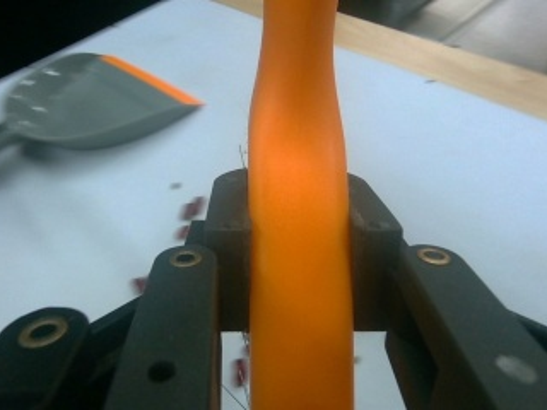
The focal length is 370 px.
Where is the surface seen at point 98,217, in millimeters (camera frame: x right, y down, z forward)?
(-141, 10, 292)

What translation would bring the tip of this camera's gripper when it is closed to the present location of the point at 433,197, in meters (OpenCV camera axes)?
(0.114, -0.012, 0.167)

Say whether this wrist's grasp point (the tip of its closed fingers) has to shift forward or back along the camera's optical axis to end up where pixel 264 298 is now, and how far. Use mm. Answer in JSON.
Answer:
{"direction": "back", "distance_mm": 35}

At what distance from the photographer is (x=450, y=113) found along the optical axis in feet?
1.106

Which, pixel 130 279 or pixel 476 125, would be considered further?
pixel 476 125

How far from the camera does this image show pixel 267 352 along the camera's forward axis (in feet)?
0.252

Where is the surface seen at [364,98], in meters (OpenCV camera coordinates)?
(0.087, -0.103, 0.360)

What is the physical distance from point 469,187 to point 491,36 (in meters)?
1.704

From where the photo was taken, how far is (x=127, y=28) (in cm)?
49.1

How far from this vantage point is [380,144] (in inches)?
12.56

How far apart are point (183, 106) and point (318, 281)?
1.032 feet

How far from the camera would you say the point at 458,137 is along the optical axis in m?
0.317

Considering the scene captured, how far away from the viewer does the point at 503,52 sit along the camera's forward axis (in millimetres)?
1538

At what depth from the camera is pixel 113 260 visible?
0.266m

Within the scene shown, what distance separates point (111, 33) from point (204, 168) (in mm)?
303

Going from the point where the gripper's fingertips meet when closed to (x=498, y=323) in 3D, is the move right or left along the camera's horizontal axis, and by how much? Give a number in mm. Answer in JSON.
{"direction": "right", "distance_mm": 29}

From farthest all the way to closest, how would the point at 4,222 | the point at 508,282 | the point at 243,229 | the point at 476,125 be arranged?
the point at 476,125, the point at 4,222, the point at 508,282, the point at 243,229

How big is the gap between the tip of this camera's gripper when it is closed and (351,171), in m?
0.201

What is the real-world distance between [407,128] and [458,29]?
1.676 metres

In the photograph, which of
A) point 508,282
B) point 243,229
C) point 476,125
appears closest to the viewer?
point 243,229

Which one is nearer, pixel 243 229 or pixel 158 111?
pixel 243 229

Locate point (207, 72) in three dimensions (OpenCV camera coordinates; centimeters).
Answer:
(-7.3, -14.7, 40.9)

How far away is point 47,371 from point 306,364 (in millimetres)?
47

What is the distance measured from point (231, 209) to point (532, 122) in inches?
13.37

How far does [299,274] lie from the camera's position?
7.6cm

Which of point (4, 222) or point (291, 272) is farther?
point (4, 222)

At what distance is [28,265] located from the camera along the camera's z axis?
0.269m
